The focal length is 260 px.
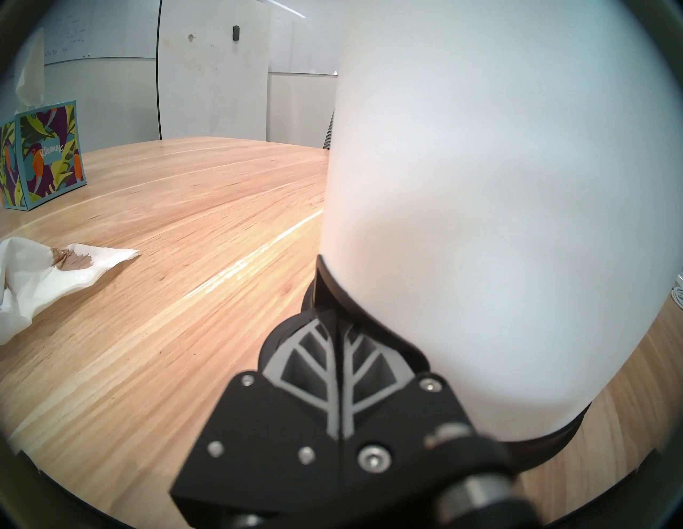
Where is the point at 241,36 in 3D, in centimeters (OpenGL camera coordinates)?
(-83.5, 191.0, -192.8)

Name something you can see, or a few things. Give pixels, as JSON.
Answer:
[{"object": "leaf-patterned tissue box", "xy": [41, 170]}, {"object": "crumpled white tissue", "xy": [56, 272]}]

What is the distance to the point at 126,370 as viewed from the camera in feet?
0.34

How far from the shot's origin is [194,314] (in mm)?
142

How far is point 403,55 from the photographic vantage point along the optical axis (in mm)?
65

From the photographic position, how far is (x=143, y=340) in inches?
4.75

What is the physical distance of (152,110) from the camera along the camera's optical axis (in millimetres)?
1758

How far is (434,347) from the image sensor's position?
0.08m

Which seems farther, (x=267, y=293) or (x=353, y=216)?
(x=267, y=293)

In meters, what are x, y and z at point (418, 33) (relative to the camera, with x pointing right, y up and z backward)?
(0.022, 0.060, -0.061)

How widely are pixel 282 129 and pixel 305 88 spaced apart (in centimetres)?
50.1

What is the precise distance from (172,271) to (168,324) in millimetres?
56

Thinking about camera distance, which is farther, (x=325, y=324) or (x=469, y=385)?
(x=325, y=324)

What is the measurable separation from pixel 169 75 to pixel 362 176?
2.26 meters

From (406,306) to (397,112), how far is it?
0.191 feet

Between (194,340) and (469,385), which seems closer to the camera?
(469,385)

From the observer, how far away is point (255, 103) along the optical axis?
239.3 cm

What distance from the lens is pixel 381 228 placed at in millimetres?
83
